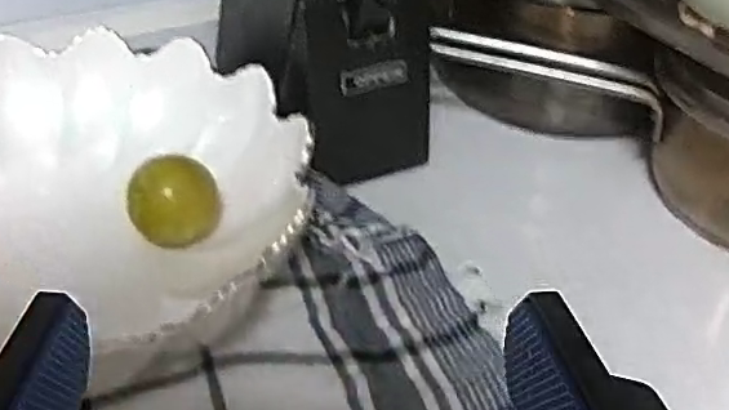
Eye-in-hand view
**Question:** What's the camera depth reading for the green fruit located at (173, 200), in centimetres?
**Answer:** 39.7 centimetres

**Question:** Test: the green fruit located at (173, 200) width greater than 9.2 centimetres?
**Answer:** no

